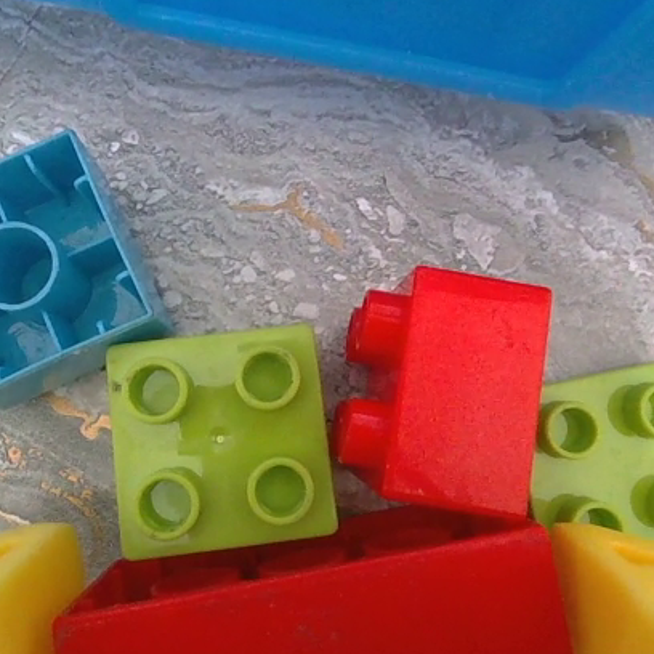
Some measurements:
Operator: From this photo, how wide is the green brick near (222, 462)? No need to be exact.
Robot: 3 centimetres.
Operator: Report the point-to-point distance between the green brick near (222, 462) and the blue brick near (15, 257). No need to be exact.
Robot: 5 centimetres.
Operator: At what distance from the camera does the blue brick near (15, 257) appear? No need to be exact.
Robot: 10 centimetres.
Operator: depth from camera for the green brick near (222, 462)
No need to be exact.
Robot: 9 centimetres.
